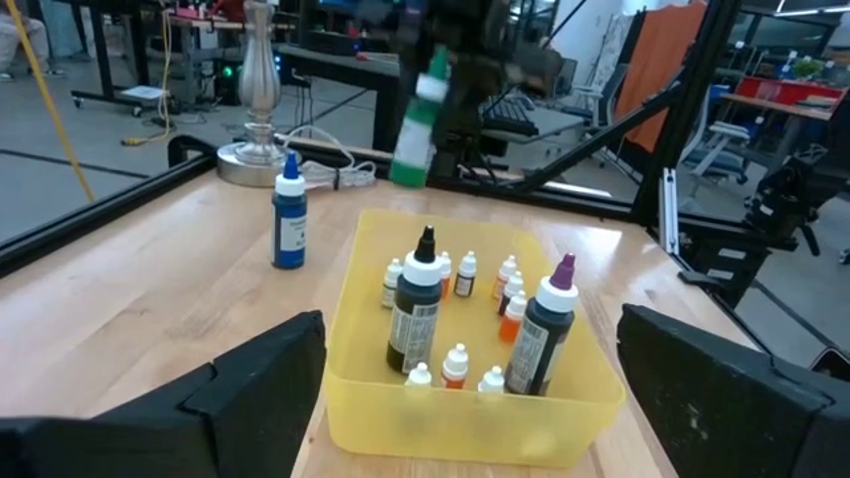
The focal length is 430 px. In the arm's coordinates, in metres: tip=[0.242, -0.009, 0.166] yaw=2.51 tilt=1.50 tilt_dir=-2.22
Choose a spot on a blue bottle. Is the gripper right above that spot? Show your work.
Blue bottle: at (288, 211)
Where the gripper would land: below the picture
Offset right in the picture ≈ -0.130 m
Offset up in the picture ≈ 0.301 m
Picture right, in the arm's axes = (cos(yaw), sin(yaw)) = (cos(2.51), sin(2.51)) = (-0.807, 0.590)
Picture up, in the arm's axes = (-sin(yaw), cos(yaw)) = (-0.590, -0.807)
Move = offset right * picture right + offset up * picture up = -0.130 * (-0.807, 0.590) + 0.301 * (-0.590, -0.807) = (-0.073, -0.320) m
Target = tip + move = (0.242, -0.009) + (-0.073, -0.320) = (0.169, -0.329) m
Length of the move = sqrt((-0.073)^2 + (-0.320)^2) = 0.328 m
Lined up (within 0.02 m)? 0.328 >= 0.02, so no
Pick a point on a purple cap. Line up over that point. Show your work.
Purple cap: at (563, 274)
Where the gripper would land: below the picture
Offset right in the picture ≈ 0.091 m
Offset up in the picture ≈ 0.160 m
Picture right, in the arm's axes = (cos(yaw), sin(yaw)) = (cos(2.51), sin(2.51)) = (-0.807, 0.590)
Picture up, in the arm's axes = (-sin(yaw), cos(yaw)) = (-0.590, -0.807)
Move = offset right * picture right + offset up * picture up = 0.091 * (-0.807, 0.590) + 0.160 * (-0.590, -0.807) = (-0.168, -0.075) m
Target = tip + move = (0.242, -0.009) + (-0.168, -0.075) = (0.074, -0.084) m
Length of the move = sqrt((-0.168)^2 + (-0.075)^2) = 0.184 m
Already lined up (within 0.02 m)? 0.184 >= 0.02, so no
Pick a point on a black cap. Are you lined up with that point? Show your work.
Black cap: at (425, 246)
Where the gripper would land: below the picture
Offset right in the picture ≈ -0.001 m
Offset up in the picture ≈ 0.178 m
Picture right, in the arm's axes = (cos(yaw), sin(yaw)) = (cos(2.51), sin(2.51)) = (-0.807, 0.590)
Picture up, in the arm's axes = (-sin(yaw), cos(yaw)) = (-0.590, -0.807)
Move = offset right * picture right + offset up * picture up = -0.001 * (-0.807, 0.590) + 0.178 * (-0.590, -0.807) = (-0.104, -0.144) m
Target = tip + move = (0.242, -0.009) + (-0.104, -0.144) = (0.138, -0.153) m
Length of the move = sqrt((-0.104)^2 + (-0.144)^2) = 0.178 m
Lined up (within 0.02 m)? 0.178 >= 0.02, so no
